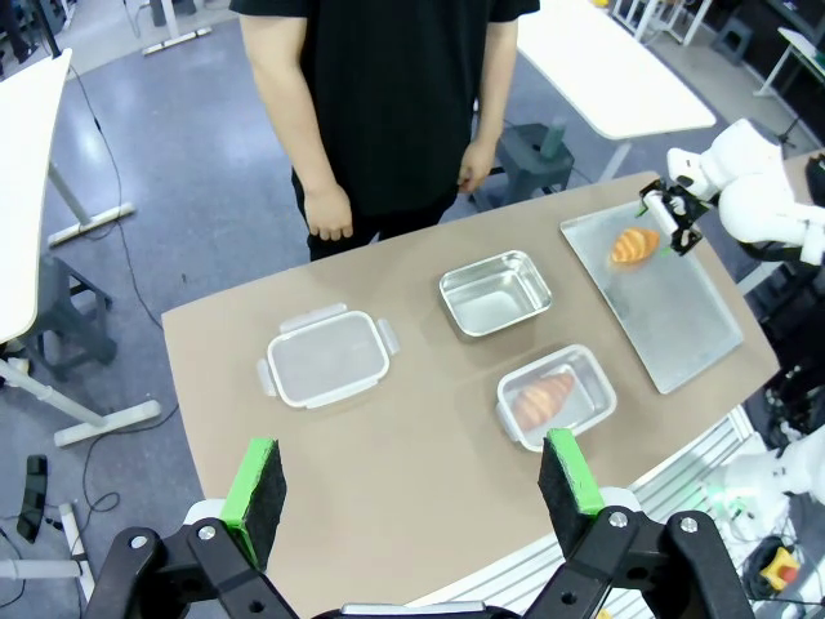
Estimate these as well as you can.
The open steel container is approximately 0.177 meters in width.
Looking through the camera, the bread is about 0.894 meters away.
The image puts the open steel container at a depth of 0.859 meters.
